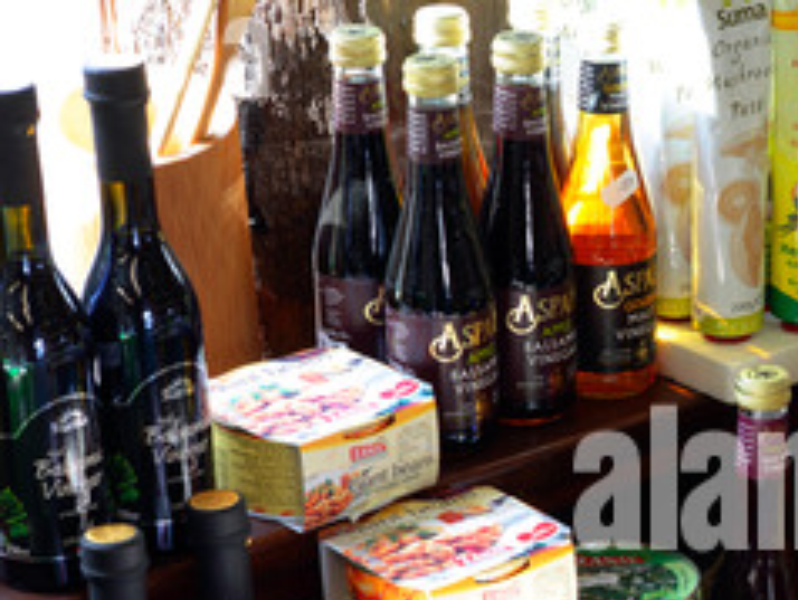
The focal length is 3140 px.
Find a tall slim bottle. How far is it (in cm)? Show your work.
Pixel: (142, 323)
Endpoints: (112, 58), (169, 548)
Apparent span = √((169 - 112)² + (548 - 58)²) = 493 px
True span ≈ 24.8 cm
Depth = focal length × true span / apparent span = 3140 × 24.8 / 493 = 158.0 cm
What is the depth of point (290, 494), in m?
1.62
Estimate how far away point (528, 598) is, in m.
1.63
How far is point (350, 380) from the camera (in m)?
1.68
